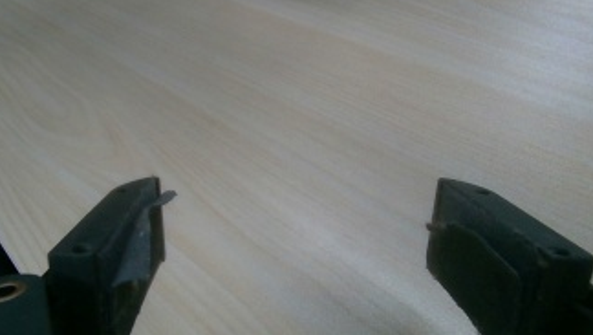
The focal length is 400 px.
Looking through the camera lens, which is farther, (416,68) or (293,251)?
(416,68)

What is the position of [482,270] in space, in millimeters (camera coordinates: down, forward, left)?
(19, 78, -35)

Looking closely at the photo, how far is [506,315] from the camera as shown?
7.2 centimetres

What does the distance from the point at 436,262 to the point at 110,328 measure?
0.071 m

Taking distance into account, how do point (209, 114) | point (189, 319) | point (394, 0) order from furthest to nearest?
point (394, 0) > point (209, 114) > point (189, 319)

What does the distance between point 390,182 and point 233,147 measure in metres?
0.072

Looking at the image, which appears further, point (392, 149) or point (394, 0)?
point (394, 0)

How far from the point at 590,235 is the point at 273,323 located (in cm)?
11.0

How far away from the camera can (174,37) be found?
0.803 feet

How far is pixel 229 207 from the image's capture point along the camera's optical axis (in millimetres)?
165

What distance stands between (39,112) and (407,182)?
20.5 cm

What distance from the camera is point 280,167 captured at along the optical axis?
17.4 cm

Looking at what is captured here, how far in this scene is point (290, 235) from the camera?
15.4 centimetres

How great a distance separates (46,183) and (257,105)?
0.111m

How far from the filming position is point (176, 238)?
15.8 centimetres

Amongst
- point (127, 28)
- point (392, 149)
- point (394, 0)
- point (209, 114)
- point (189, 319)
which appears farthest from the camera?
point (127, 28)

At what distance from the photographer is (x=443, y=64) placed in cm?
19.9

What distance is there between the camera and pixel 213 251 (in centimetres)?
15.3

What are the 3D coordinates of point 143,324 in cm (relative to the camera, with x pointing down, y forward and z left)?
(5.7, 13.8, 5.5)

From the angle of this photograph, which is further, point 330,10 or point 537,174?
point 330,10

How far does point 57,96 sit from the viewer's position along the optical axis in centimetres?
22.5

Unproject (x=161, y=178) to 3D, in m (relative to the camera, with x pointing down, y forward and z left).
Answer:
(0.005, 0.178, 0.062)

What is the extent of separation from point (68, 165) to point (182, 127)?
0.061 meters
